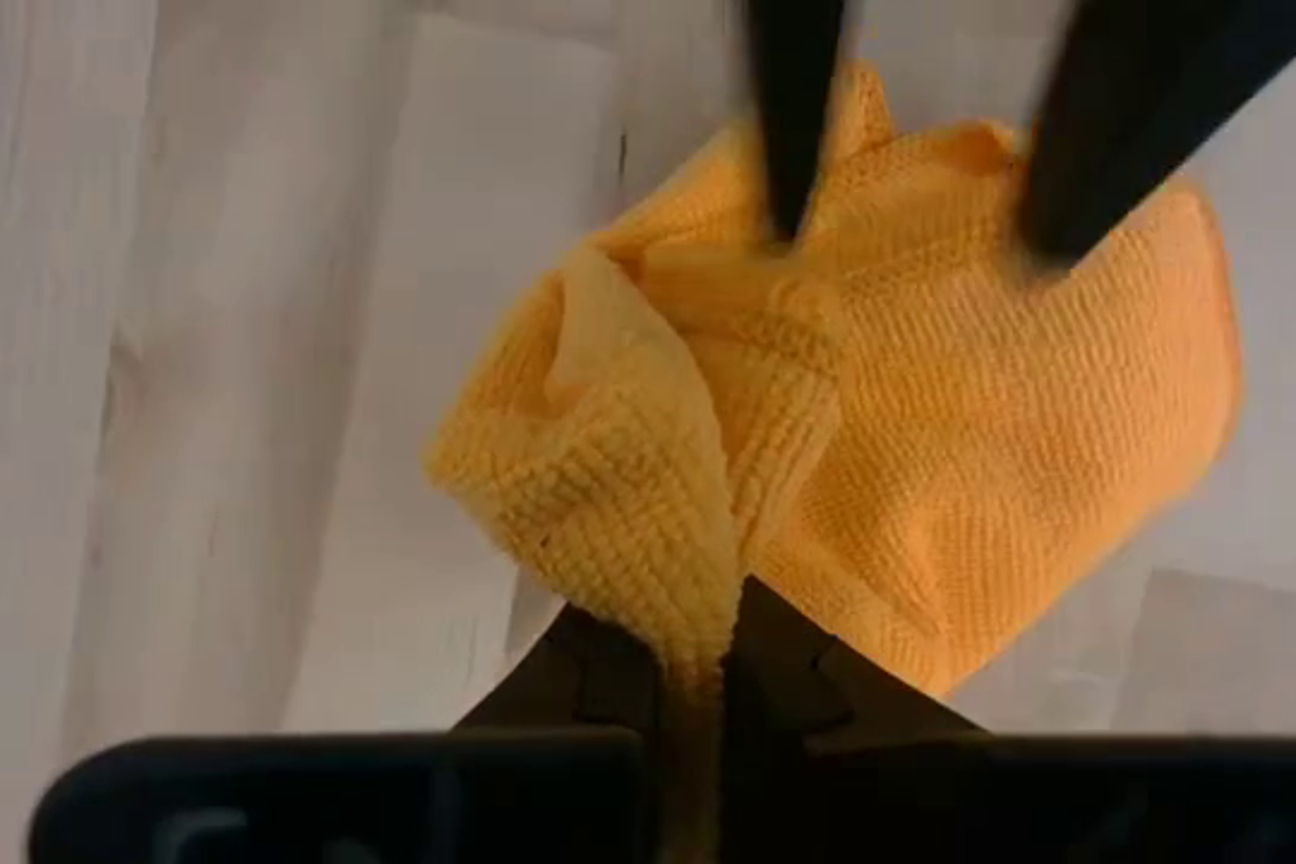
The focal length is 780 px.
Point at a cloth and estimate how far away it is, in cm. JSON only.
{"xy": [874, 418], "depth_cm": 13.4}
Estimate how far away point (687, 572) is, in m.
0.079
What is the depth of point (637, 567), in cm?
7.9
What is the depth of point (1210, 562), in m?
0.175
